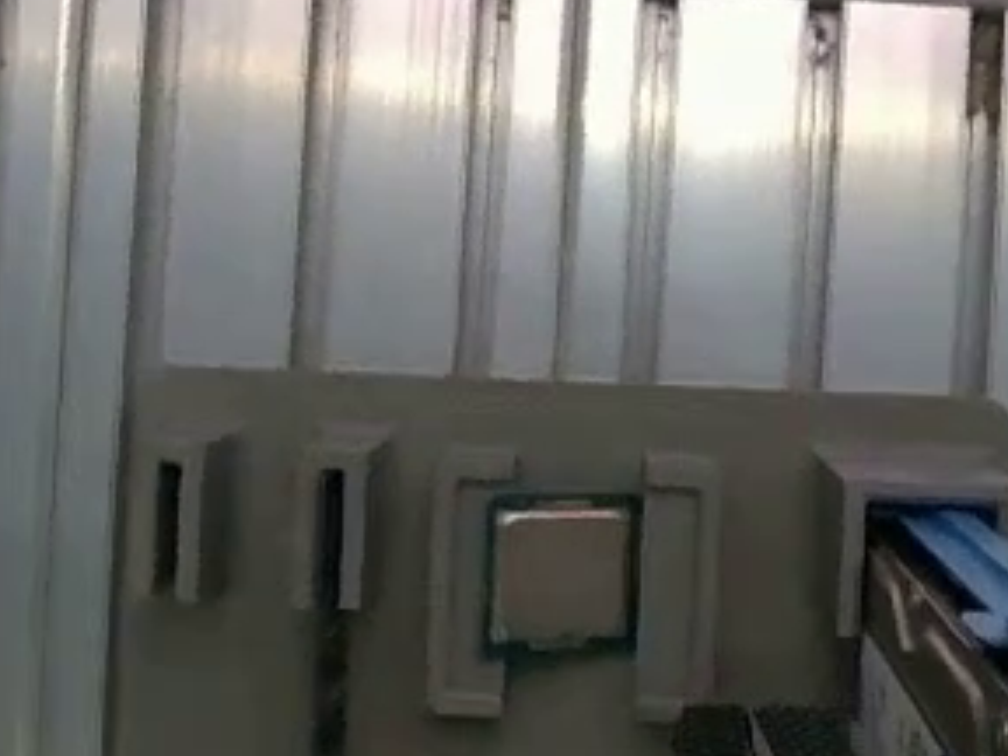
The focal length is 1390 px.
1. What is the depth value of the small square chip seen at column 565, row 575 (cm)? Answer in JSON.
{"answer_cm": 31.6}
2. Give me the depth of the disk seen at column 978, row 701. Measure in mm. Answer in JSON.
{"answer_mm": 198}
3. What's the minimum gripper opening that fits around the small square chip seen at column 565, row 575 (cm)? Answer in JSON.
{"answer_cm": 3.1}
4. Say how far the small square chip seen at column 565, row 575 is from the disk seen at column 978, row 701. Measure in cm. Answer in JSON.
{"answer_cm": 13.6}
